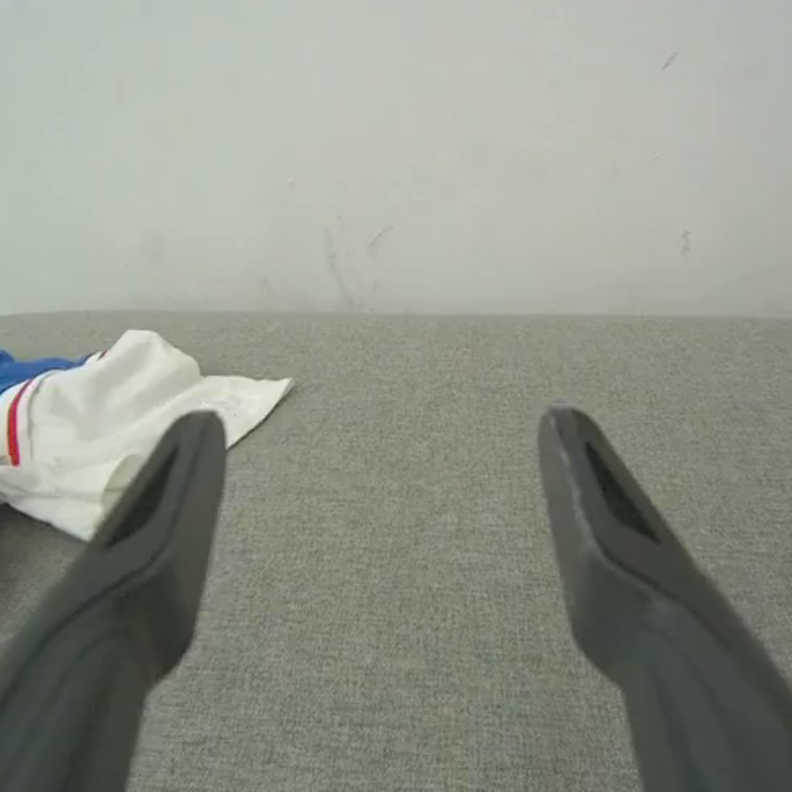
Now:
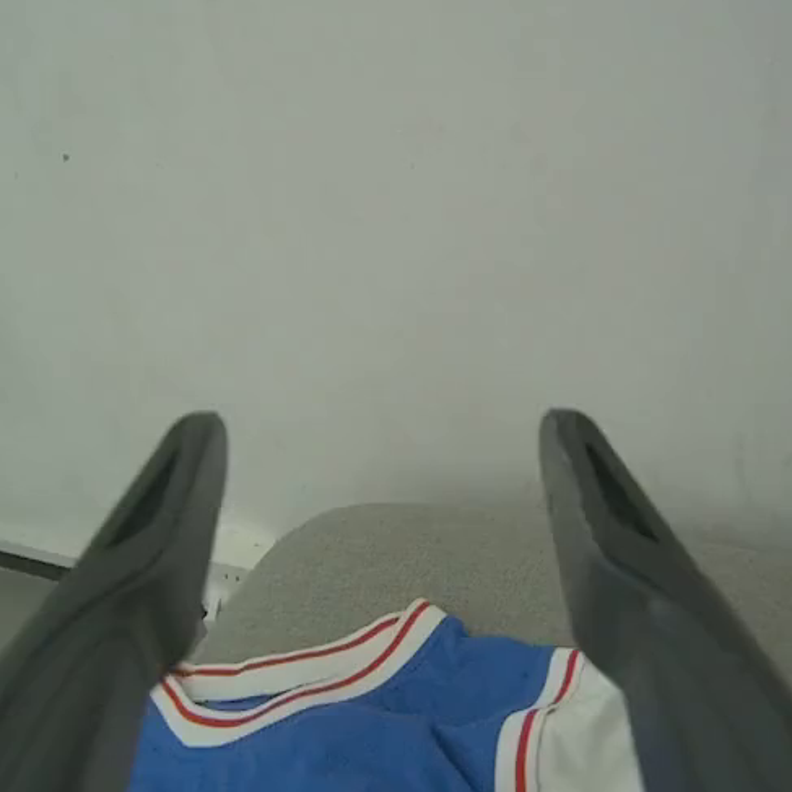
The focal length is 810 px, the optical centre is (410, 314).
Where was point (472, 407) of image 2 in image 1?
[84, 233]
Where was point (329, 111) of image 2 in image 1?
out of view
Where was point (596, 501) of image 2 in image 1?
on the gripper
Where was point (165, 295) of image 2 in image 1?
out of view
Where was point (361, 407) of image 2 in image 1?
out of view
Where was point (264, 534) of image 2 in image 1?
out of view
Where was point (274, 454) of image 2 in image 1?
out of view
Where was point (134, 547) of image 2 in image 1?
on the gripper
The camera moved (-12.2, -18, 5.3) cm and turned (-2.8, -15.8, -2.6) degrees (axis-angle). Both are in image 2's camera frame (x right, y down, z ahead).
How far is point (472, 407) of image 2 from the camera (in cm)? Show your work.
In image 1: (84, 233)
Lens distortion: small
Corrected for the turn = (84, 233) rotated by (2.8, 15.8, 2.6) degrees = (326, 190)
Shift in y = 190 − 407 = -217 px
Pixels from centre = 190 − 314 = -124 px
Depth = (focal length × move down − pixels from centre × move ahead) / shift = (810 × (-18) − (-124) × 5.3) / (-217) = (-14580 − (-657.2)) / (-217) = -13922.8 / (-217) = 64.2 cm
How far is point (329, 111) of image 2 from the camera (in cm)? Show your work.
In image 1: out of view, so can't triangulate
Depth ≈ 54.0 cm
